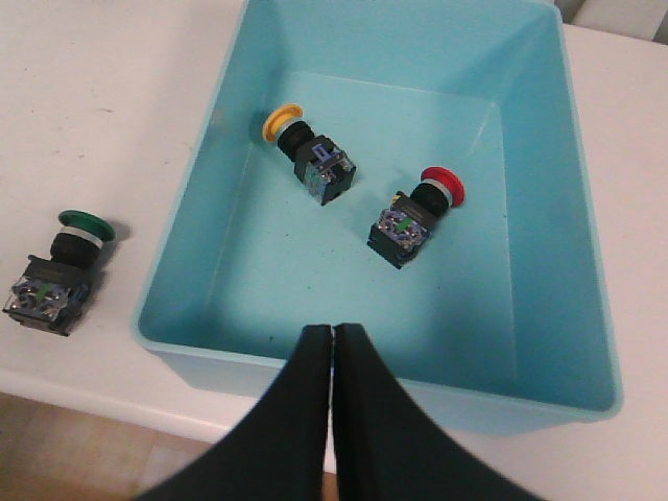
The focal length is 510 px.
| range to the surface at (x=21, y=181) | 40 centimeters. |
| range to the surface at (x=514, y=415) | 27 centimeters. |
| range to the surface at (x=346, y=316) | 36 centimeters. |
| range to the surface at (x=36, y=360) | 33 centimeters. |
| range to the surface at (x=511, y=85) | 45 centimeters. |
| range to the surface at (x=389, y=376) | 9 centimeters. |
